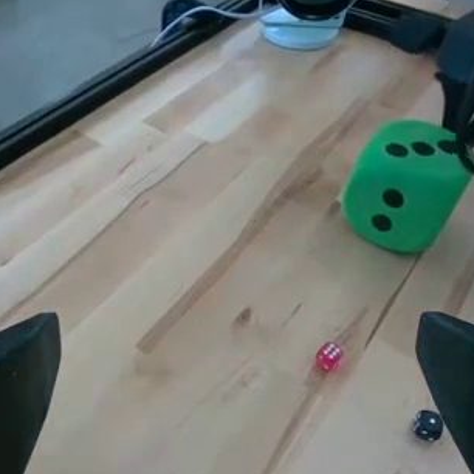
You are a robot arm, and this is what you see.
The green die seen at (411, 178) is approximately 76 mm in width.
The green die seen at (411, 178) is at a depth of 363 mm.
